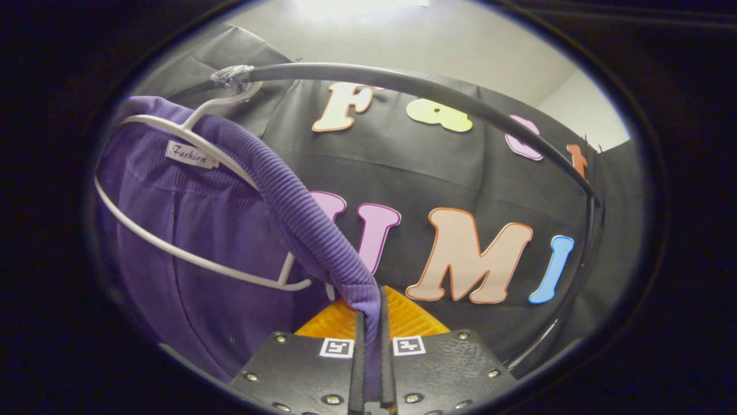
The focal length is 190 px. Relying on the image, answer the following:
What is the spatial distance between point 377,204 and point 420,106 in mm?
442

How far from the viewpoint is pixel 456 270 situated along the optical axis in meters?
0.42

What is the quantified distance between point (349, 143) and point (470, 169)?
37.2 cm

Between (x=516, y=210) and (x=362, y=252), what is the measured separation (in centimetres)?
47.3

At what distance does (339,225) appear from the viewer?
1.637 ft

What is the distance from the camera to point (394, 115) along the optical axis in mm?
541

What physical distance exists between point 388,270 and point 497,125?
44.5cm

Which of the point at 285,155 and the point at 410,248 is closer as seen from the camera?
the point at 410,248

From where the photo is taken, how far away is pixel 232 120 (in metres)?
0.44

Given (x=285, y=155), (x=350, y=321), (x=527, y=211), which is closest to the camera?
(x=350, y=321)

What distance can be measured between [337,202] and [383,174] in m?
0.15

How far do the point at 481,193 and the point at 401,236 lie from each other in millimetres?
265

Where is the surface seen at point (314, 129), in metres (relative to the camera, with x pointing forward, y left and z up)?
(0.578, 0.199, 0.336)

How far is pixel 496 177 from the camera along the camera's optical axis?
446 millimetres

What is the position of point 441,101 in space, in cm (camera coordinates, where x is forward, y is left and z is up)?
(10.0, -5.1, 8.8)

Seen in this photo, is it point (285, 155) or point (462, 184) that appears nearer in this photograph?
point (462, 184)

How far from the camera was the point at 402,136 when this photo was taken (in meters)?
0.51

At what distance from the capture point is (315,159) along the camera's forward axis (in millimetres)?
544

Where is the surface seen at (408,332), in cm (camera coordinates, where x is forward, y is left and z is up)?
(7.2, -1.9, -6.9)

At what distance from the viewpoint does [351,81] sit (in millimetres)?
99

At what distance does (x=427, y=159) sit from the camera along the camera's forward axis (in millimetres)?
484

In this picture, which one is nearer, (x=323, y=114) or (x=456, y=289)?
(x=456, y=289)

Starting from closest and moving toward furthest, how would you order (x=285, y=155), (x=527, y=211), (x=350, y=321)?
(x=350, y=321)
(x=527, y=211)
(x=285, y=155)
